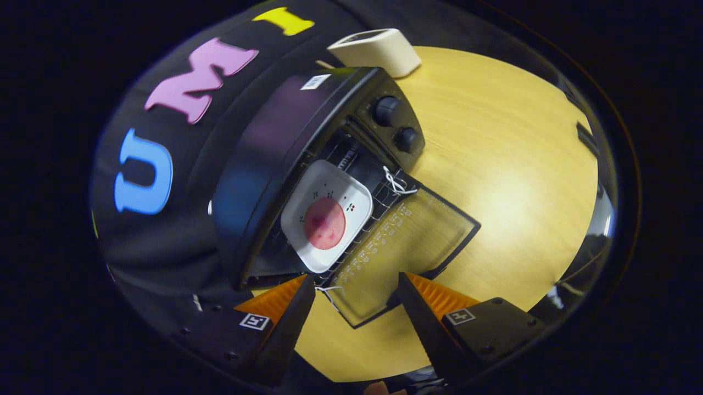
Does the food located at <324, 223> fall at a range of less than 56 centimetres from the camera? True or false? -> True.
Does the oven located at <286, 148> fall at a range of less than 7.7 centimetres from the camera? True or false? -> False.
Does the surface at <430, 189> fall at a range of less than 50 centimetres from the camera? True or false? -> True.
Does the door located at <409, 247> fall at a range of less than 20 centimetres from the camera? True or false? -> False.
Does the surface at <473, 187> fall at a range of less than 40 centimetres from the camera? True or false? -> True.
